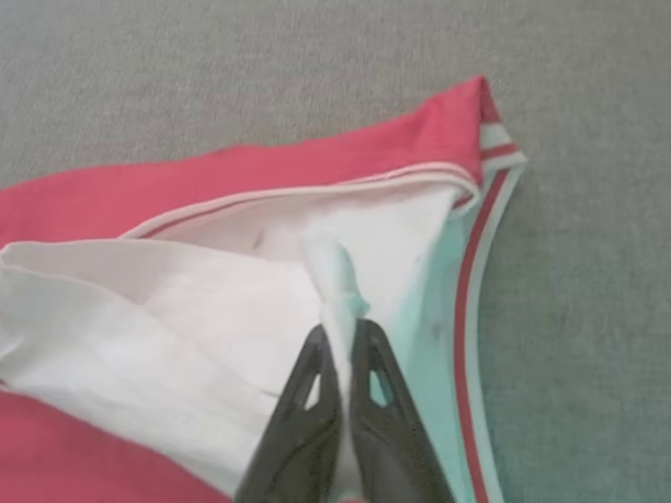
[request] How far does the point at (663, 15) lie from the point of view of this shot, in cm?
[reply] Around 22.3 cm.
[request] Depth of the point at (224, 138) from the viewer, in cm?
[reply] Around 23.5 cm.
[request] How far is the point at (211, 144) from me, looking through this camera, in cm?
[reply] Around 23.5 cm.
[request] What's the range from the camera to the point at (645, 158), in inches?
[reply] Around 7.5 in.
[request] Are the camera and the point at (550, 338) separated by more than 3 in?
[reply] Yes.
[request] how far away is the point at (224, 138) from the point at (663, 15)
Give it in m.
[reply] Around 0.187 m.
